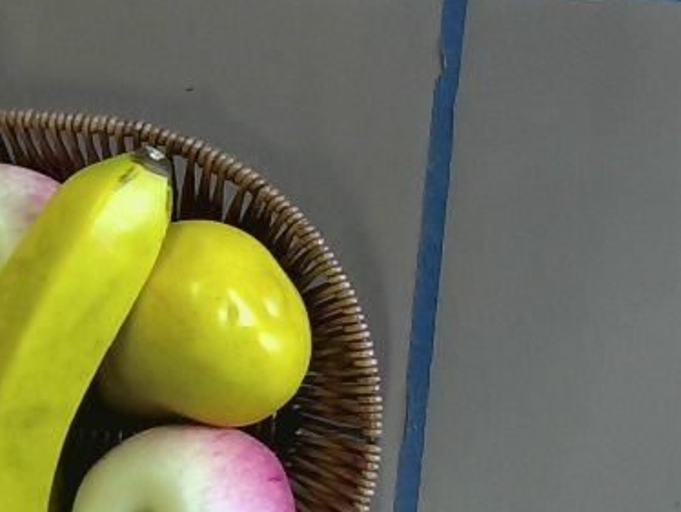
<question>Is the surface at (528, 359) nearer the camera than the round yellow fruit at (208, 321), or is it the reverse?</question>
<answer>The round yellow fruit at (208, 321).</answer>
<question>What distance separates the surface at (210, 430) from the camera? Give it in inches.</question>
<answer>12.2 in.</answer>
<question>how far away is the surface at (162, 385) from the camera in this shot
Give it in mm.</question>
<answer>294 mm.</answer>
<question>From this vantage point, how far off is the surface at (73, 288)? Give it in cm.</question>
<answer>26.4 cm.</answer>
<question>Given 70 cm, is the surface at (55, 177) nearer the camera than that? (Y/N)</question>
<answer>Y.</answer>
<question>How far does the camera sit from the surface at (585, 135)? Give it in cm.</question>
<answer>35.7 cm.</answer>
